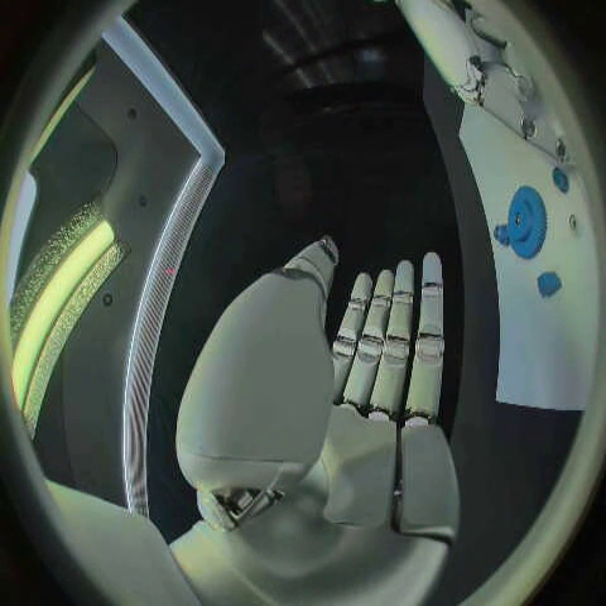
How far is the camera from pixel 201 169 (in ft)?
3.711

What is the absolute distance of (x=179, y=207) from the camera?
1.045 meters

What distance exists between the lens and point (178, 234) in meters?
1.051

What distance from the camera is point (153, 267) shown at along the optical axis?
3.065 feet

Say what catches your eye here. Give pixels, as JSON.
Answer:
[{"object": "toothed disc", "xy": [524, 224]}]

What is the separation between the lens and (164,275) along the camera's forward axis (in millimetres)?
993

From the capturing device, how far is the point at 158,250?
955 millimetres

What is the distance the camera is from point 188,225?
43.22 inches

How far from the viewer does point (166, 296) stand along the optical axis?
1000mm
